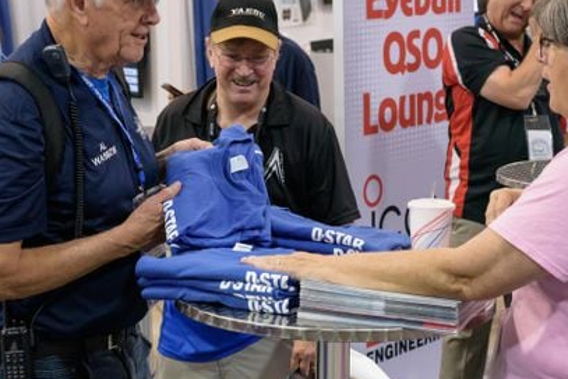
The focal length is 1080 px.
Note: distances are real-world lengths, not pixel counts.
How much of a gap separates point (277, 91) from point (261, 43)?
127 mm

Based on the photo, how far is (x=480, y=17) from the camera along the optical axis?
11.4ft

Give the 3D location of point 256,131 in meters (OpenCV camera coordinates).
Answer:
(-0.06, -0.13, 2.50)

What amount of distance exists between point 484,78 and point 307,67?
76 centimetres

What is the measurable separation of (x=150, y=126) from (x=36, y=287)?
435 centimetres

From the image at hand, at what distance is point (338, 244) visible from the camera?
6.13ft

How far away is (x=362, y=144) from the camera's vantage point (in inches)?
137

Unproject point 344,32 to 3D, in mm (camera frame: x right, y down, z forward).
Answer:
(186, -486, 3343)

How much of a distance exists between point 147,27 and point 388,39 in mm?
1741

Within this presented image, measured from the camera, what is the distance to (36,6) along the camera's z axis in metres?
9.34

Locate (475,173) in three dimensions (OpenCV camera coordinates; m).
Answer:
(0.59, -0.05, 3.37)

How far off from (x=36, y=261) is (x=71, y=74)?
32cm

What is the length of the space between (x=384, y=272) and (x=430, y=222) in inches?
13.9

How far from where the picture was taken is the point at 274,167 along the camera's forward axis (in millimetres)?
2451

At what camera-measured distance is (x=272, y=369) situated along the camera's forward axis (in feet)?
7.87

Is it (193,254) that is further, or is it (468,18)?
(468,18)

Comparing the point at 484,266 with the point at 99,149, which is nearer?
the point at 484,266

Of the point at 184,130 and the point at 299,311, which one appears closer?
the point at 299,311

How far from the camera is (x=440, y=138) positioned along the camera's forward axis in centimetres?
380

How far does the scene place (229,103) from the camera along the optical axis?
8.35 ft

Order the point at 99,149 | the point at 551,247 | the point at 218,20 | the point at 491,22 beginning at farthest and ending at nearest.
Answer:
the point at 491,22
the point at 218,20
the point at 99,149
the point at 551,247

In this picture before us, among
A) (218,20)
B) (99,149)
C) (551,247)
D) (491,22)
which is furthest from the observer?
(491,22)

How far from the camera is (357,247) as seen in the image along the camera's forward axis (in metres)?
1.85
